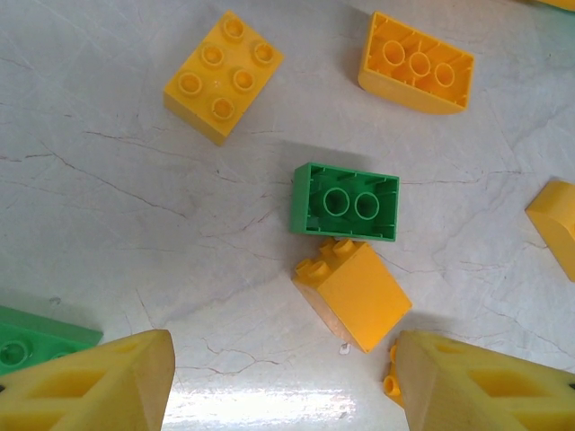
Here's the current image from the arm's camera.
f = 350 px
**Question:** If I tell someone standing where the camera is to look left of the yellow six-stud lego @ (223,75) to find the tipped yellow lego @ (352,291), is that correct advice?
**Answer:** No

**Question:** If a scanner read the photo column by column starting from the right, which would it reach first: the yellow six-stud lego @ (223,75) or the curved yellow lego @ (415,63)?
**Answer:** The curved yellow lego

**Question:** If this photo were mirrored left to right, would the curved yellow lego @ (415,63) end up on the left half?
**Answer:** Yes

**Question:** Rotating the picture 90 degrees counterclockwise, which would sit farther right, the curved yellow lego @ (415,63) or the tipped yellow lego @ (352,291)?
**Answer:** The tipped yellow lego

